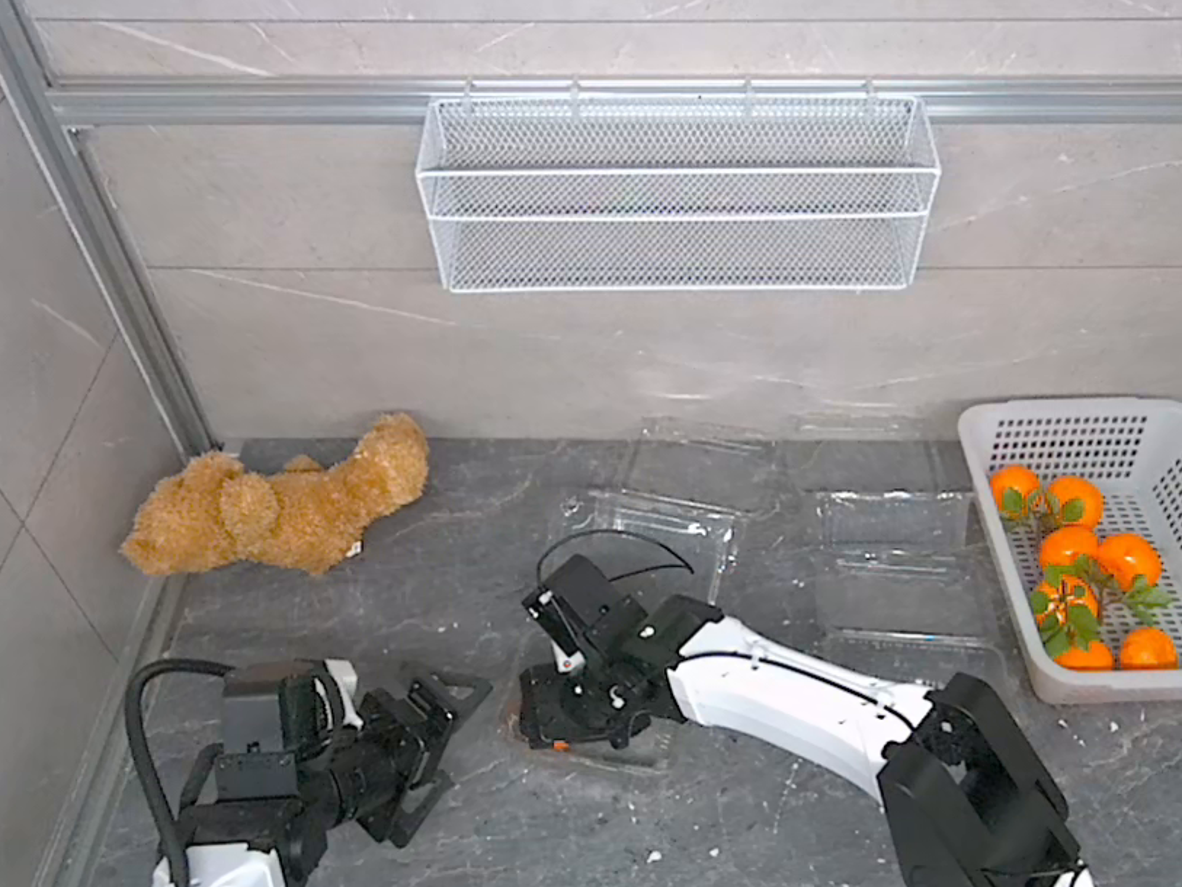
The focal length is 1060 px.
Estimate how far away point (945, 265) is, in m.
1.077
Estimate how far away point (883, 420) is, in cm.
124.8
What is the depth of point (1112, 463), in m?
1.165
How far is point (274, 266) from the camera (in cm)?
108.4
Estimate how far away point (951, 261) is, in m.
1.077
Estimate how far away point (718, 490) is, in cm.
119.4
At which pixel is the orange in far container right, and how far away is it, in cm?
(1142, 647), 98.4 cm
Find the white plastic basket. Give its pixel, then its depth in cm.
(1130, 554), 104.8 cm
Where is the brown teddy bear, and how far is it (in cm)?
(220, 508), 98.8 cm
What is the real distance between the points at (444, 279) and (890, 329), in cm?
48.4
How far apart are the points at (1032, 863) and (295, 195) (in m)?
0.869
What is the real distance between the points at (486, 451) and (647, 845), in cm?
51.8
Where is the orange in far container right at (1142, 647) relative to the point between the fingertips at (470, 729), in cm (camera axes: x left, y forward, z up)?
-60.2, 12.3, 5.3
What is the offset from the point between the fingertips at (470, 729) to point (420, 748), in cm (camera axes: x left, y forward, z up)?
1.5, -11.1, 0.7
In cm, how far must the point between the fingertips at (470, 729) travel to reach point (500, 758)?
12.4
